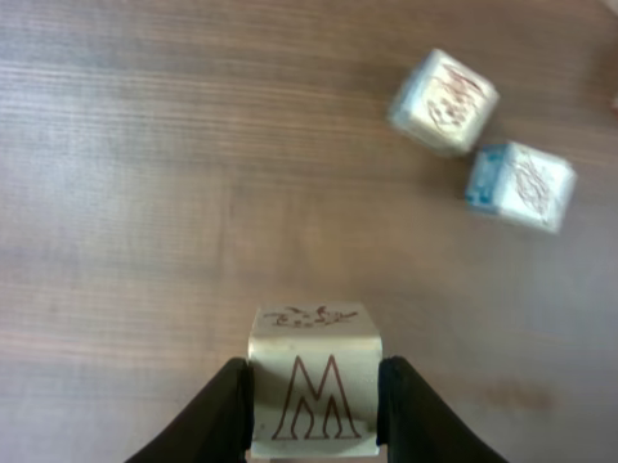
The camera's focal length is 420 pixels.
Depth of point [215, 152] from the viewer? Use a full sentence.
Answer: The range from the camera to point [215, 152] is 20 centimetres.
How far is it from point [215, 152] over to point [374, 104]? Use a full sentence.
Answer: The vector from point [215, 152] to point [374, 104] has a length of 8 centimetres.
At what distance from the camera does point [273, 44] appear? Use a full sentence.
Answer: The picture puts point [273, 44] at a depth of 20 centimetres.
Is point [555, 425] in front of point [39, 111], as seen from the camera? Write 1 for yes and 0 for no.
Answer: 0
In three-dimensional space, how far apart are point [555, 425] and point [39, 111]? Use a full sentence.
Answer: As the crow flies, point [555, 425] to point [39, 111] is 32 centimetres.
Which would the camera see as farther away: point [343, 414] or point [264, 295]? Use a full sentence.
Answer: Depth comparison of point [343, 414] and point [264, 295]: the farther is point [264, 295].
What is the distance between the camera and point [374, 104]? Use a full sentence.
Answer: Point [374, 104] lies at roughly 21 centimetres from the camera.
